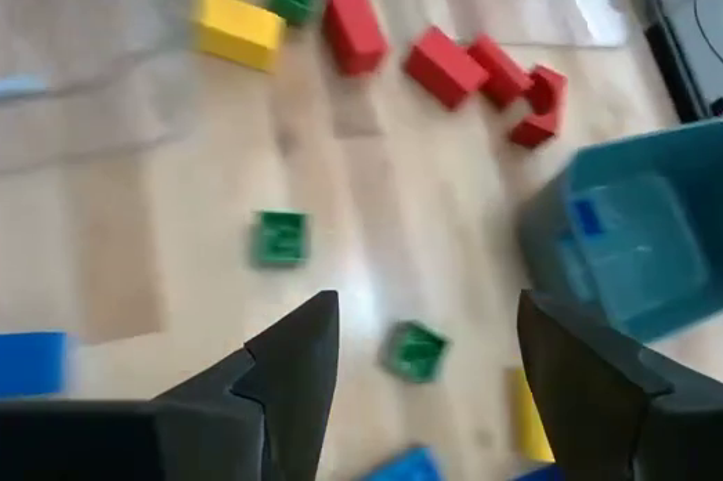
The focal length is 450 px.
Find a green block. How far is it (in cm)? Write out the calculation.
Position in the image: (415, 349)
Endpoints: (405, 379), (424, 326)
Apparent span = √((424 − 405)² + (379 − 326)²) = 56 px
Actual span ≈ 3.7 cm
Distance from the camera = focal length × actual span / apparent span = 450 × 3.7 / 56 = 29.7 cm
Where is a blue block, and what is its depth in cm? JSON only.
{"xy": [0, 365], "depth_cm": 23.0}
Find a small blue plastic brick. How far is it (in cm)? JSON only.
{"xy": [412, 459], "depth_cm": 27.6}
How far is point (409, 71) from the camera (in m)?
0.370
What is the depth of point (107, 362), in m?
0.259
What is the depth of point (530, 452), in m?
0.301
